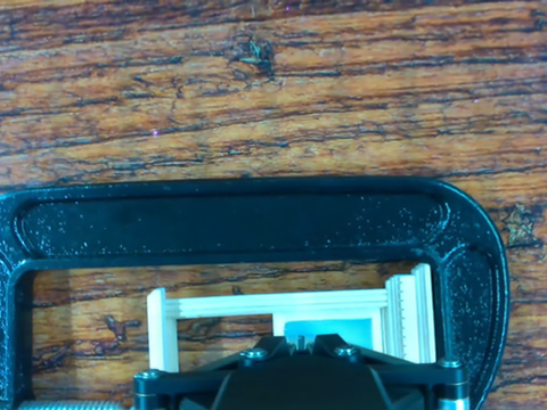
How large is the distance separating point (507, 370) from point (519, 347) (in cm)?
1.4

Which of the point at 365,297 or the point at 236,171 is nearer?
the point at 365,297

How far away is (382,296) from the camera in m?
0.27

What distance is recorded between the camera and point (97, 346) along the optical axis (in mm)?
296

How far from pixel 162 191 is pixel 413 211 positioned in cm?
13.6

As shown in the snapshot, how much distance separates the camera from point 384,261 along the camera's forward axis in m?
0.29

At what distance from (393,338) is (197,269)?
0.377 ft

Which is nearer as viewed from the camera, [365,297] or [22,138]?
[365,297]

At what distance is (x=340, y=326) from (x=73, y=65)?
0.688ft

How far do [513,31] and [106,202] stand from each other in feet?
0.81

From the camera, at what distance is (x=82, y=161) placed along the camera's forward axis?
29.9 cm

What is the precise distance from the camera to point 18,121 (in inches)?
11.89

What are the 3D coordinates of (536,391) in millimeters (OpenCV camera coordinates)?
(148, 105, 281)

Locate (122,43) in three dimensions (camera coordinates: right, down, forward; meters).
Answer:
(-0.085, -0.091, 0.300)

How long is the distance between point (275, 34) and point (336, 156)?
0.254 feet

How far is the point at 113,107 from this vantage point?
0.981 feet

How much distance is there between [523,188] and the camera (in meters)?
0.28

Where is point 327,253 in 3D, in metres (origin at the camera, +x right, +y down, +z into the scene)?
(0.029, 0.026, 0.277)

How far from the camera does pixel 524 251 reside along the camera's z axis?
283 mm

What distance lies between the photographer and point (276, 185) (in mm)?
281
